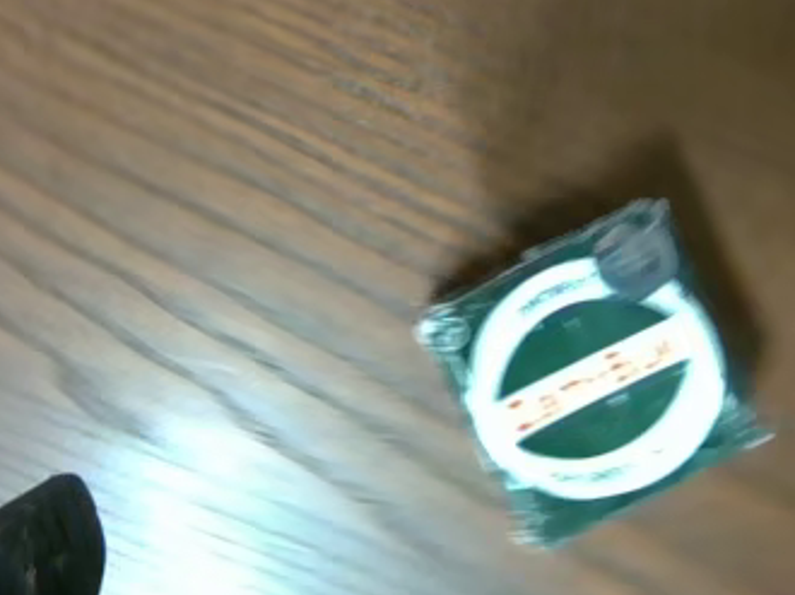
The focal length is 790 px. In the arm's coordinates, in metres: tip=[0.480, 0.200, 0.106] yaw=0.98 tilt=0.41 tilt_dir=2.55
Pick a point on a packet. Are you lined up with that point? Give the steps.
Packet: pixel (596, 372)
Spot straight below the gripper: (479, 391)
Offset right in the picture ~ 0.027 m
Offset up in the picture ~ 0.005 m
Picture right, in the arm's axes = (cos(yaw), sin(yaw)) = (cos(0.98), sin(0.98)) = (0.557, 0.830)
Picture up, in the arm's axes = (-sin(yaw), cos(yaw)) = (-0.830, 0.557)
Move = offset right * picture right + offset up * picture up = 0.027 * (0.557, 0.830) + 0.005 * (-0.830, 0.557) = (0.011, 0.025) m
Target = tip + move = (0.480, 0.200) + (0.011, 0.025) = (0.491, 0.225) m
Distance to move = sqrt(0.011**2 + 0.025**2) = 0.027 m
Lined up (within 0.02 m)? 0.027 >= 0.02, so no
